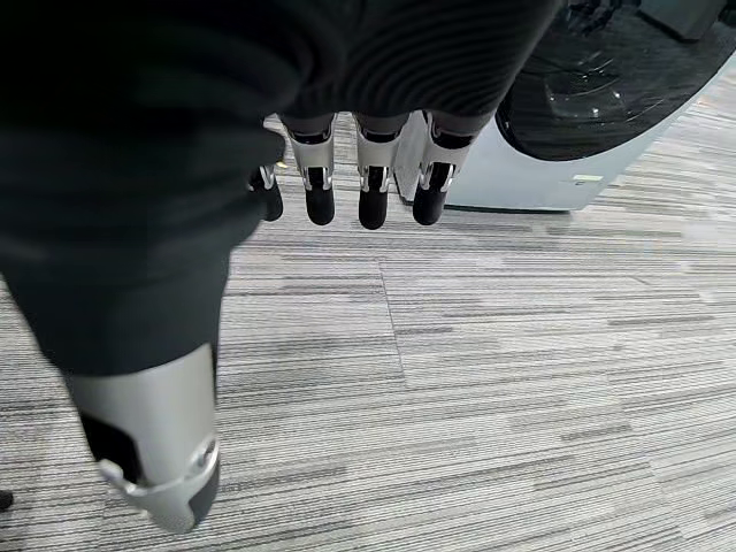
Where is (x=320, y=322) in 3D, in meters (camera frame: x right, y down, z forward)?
(-0.056, 0.058, 0.685)

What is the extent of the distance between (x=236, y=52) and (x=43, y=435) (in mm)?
645

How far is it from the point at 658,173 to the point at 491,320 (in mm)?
1116

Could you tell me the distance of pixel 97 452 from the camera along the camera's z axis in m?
0.055

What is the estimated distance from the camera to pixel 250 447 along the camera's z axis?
1.789ft

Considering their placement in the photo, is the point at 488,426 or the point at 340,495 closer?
the point at 340,495

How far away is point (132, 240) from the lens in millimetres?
46

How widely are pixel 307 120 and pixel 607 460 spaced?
2.730 ft

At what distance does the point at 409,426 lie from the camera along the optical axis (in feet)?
2.028

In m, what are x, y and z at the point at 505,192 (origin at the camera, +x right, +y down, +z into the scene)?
(0.394, -0.251, 0.918)

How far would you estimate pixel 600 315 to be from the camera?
34.62 inches

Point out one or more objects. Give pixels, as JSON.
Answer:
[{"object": "dark round door", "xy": [598, 104]}]

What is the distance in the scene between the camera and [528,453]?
64.3cm

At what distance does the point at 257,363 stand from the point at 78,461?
0.877 ft

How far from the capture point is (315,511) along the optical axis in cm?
52.0

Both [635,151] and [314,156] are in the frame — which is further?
[635,151]

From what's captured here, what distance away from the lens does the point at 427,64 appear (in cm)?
8.4

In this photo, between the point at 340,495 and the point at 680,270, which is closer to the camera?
the point at 340,495
